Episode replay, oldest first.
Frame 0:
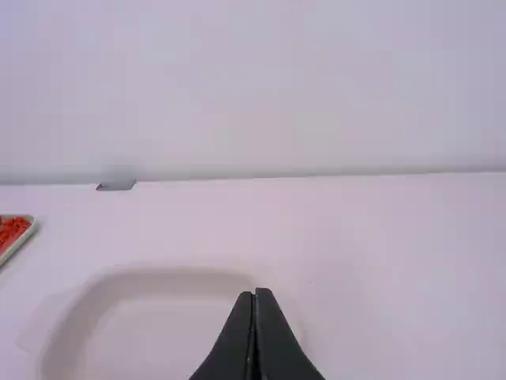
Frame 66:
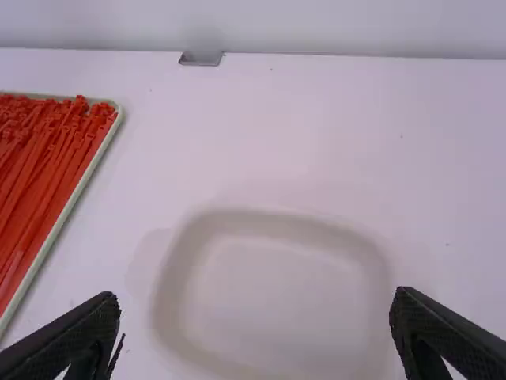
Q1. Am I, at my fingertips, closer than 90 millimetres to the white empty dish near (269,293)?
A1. No

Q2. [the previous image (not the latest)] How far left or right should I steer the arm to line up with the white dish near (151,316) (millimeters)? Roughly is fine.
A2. 107 millimetres left

